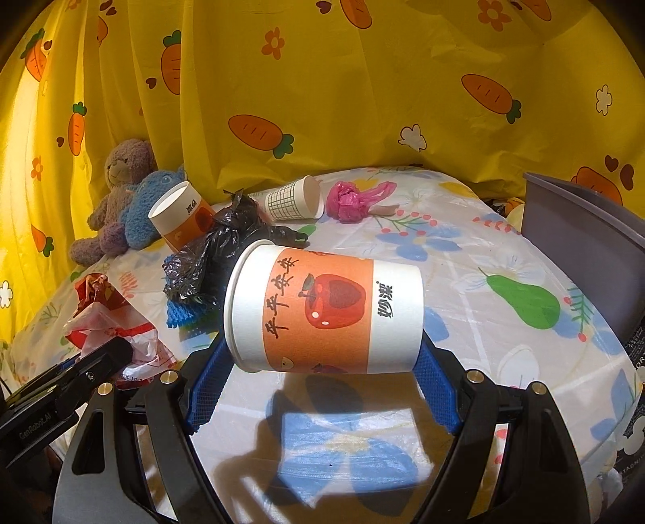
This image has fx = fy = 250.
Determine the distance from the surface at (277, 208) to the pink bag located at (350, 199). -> ~4.6 in
